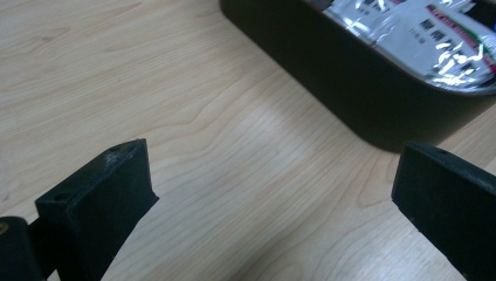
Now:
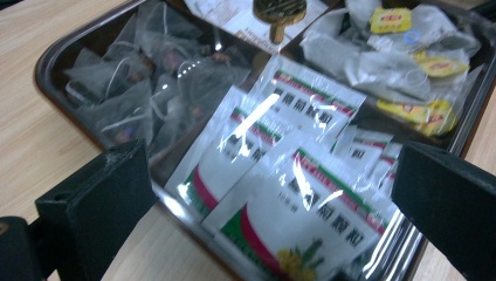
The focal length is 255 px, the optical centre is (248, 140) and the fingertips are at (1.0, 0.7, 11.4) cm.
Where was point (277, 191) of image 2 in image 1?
[410, 27]
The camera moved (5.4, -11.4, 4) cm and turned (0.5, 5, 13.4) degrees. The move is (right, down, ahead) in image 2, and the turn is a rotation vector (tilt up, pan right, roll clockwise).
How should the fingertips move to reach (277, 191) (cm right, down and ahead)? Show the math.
Match in image 1: (410, 27)
Lens distortion: small
With the camera's turn undone = (410, 27) rotated by (-0.5, -5, -13.4) degrees = (352, 4)
Shift in y = 4 - 191 = -187 px
Pixels from centre = 4 - 140 = -136 px
Depth = (focal length × move down - pixels from centre × move ahead) / shift = (255 × (-11.4) - (-136) × 4) / (-187) = (-2907 - (-544)) / (-187) = -2363 / (-187) = 12.6 cm
Right of the camera = (x - centre x) × depth / focal length = (277 - 248) × 12.6 / 255 = 1.4 cm
Down from the camera = (y - centre y) × depth / focal length = (191 - 140) × 12.6 / 255 = 2.5 cm
Offset = (right, down, depth) - fingertips = (1.4, 2.5, 12.6) - (1.0, 0.7, 11.4) = (0.4, 1.8, 1.2) cm
Between the fingers? no
